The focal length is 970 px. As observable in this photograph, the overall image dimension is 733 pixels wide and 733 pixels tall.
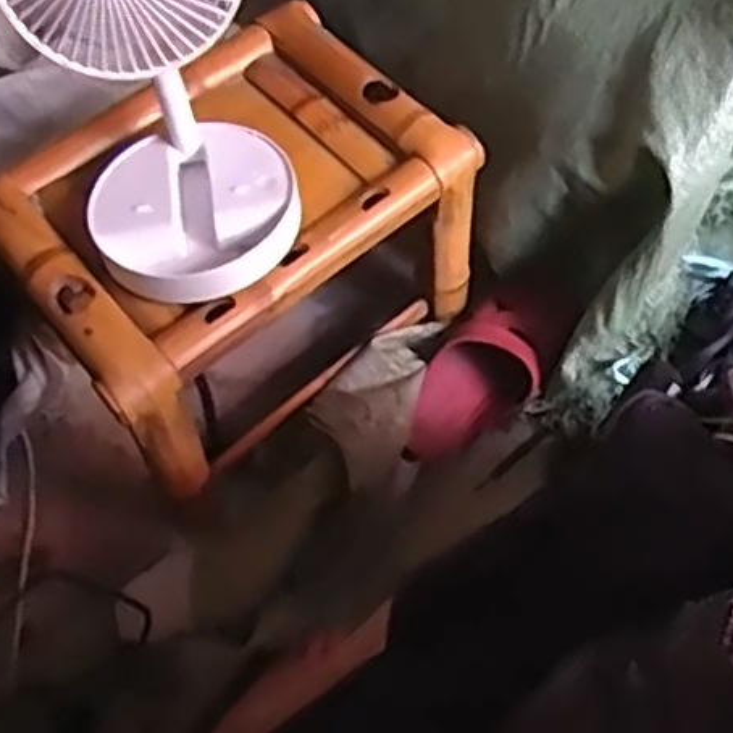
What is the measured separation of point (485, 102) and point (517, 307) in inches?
7.81

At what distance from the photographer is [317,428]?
85.3 centimetres

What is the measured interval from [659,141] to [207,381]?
490 mm

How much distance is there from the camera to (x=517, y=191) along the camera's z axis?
852 mm

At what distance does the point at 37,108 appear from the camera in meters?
1.127

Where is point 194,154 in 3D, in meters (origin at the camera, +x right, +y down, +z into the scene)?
(-0.142, -0.175, 0.778)

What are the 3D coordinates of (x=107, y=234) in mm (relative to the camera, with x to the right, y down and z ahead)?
(-199, -101, 726)

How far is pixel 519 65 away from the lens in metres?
0.819

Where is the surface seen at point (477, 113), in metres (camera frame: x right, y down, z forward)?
(0.105, -0.243, 0.917)

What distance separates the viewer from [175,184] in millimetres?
774

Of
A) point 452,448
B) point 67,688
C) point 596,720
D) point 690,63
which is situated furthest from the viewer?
point 452,448

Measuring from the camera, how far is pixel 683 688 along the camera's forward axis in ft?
1.033

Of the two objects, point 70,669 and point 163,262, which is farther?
point 70,669

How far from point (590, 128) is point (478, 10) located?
18.1 cm

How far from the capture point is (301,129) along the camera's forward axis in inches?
32.46

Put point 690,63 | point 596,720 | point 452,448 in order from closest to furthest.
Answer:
point 596,720 < point 690,63 < point 452,448

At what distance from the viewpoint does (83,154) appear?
2.677ft

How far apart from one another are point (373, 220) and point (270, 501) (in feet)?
0.865

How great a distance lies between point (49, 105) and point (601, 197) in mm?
683

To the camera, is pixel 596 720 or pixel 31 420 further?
pixel 31 420

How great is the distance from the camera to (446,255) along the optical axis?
87.2 cm

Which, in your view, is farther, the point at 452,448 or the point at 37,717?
the point at 452,448

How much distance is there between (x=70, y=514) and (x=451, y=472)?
358 millimetres
